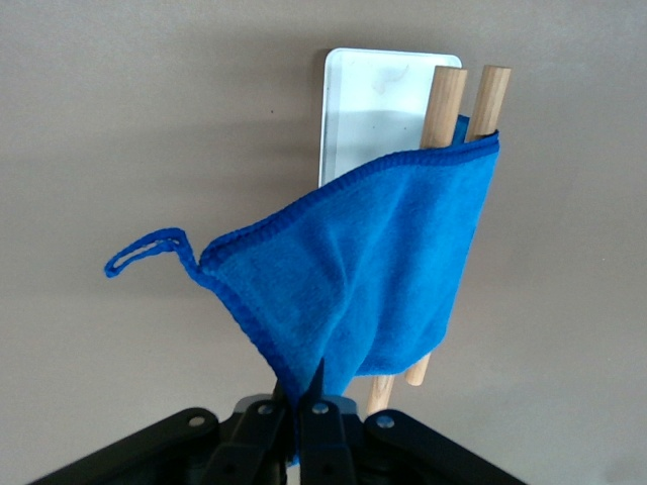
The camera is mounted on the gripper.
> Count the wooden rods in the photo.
There are two wooden rods.
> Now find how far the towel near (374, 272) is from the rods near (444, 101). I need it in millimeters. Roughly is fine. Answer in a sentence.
The rods near (444, 101) and the towel near (374, 272) sit about 87 millimeters from each other.
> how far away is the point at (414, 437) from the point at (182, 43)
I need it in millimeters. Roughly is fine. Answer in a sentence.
distance from the point at (182, 43) to the point at (414, 437) is roughly 283 millimeters
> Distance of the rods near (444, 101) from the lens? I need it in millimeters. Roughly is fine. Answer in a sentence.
In this image, the depth of the rods near (444, 101) is roughly 182 millimeters.
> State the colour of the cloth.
The cloth is blue.
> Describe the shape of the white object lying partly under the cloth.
The visible part looks like a flat rectangle with rounded corners.
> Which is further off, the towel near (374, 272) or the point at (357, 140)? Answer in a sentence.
Comparing how far the towel near (374, 272) and the point at (357, 140) are from the camera, the farther is the point at (357, 140).
